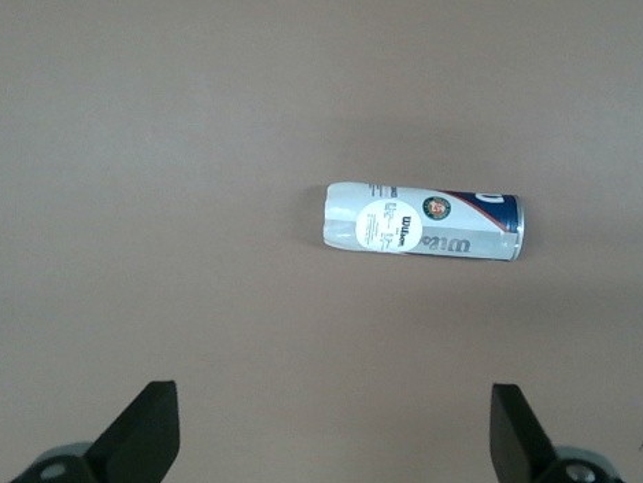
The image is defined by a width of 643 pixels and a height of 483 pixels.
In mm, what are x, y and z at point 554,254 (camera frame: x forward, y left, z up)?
(623, -283, -16)

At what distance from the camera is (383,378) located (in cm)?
65.6

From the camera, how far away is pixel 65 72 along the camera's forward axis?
2.072 ft

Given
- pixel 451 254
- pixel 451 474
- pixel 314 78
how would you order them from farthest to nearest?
pixel 451 474 > pixel 314 78 > pixel 451 254

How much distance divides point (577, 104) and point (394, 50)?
0.228 m

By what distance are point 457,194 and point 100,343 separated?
1.510ft

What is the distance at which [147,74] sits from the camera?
626mm

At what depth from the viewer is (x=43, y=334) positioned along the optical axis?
67.5 cm

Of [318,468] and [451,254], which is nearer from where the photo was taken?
[451,254]

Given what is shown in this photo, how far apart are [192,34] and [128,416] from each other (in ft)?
1.863

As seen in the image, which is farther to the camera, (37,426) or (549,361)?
(37,426)

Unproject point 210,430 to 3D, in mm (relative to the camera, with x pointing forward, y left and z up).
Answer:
(677, 135, -231)

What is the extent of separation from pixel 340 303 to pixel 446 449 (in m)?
0.227

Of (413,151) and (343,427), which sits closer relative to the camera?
(413,151)

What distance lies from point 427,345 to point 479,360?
67 millimetres

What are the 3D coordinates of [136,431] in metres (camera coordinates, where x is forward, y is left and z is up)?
(0.129, 0.043, -0.044)

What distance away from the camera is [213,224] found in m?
0.645

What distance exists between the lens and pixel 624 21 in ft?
1.911

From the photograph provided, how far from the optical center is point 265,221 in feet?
2.102

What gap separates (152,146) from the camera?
63.7cm

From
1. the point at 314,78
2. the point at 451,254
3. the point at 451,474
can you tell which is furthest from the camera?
the point at 451,474

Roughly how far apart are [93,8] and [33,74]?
0.341 ft

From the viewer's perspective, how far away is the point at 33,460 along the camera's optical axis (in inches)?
27.44
